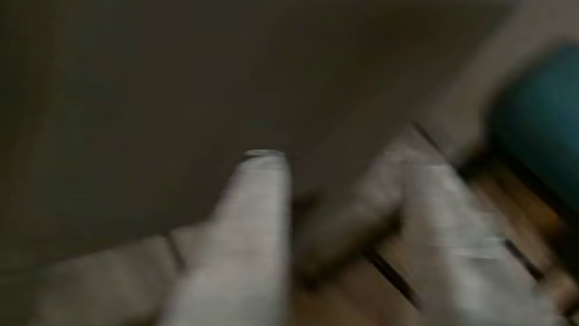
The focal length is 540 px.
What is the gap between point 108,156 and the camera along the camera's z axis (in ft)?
0.993

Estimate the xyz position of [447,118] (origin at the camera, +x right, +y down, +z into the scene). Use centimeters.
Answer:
(46.5, -12.9, 157.7)

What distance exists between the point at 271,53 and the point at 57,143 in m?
0.121

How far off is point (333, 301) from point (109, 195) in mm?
881

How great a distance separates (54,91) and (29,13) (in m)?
0.037

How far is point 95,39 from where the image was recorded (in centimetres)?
23.0

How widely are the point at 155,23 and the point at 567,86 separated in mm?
757

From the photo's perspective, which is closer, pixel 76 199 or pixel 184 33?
pixel 184 33

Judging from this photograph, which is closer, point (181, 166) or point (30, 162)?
point (30, 162)

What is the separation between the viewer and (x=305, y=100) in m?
0.360

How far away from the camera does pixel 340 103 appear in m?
0.387

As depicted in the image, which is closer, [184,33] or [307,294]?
[184,33]

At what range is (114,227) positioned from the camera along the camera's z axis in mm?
376

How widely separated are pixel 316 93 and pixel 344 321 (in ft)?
2.824

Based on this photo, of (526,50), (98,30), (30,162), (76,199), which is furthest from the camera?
(526,50)

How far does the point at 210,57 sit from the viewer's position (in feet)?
0.900

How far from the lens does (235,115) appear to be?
0.331 meters

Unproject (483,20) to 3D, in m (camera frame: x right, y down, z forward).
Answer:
(0.141, -0.103, 0.394)

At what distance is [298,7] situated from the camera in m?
0.277

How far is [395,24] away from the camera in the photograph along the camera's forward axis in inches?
13.25

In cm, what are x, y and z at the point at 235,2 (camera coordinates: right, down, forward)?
(-2.4, -7.3, 25.1)

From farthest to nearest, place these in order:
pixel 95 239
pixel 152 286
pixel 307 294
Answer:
pixel 307 294
pixel 152 286
pixel 95 239

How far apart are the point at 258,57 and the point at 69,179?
0.415 feet
